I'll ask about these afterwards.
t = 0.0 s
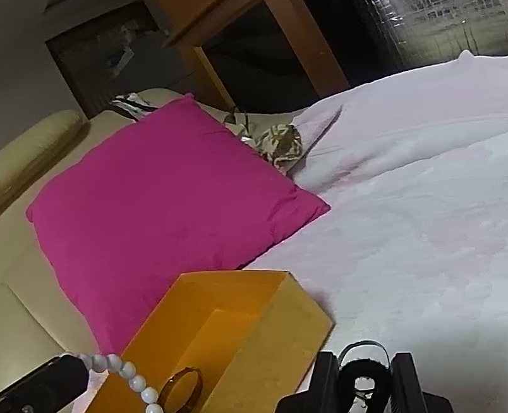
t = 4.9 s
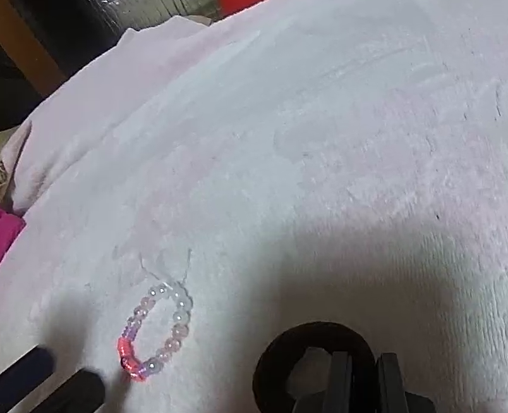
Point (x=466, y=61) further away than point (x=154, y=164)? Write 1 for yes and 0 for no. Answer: 0
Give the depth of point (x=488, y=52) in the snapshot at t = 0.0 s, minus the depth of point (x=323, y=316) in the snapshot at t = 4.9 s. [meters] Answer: 0.650 m
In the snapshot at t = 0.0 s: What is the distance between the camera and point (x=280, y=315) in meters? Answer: 0.268 m
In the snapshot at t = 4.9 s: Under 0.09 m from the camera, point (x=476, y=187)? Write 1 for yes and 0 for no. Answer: 0
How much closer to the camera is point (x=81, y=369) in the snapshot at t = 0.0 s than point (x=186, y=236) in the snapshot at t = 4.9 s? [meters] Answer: 0.075 m
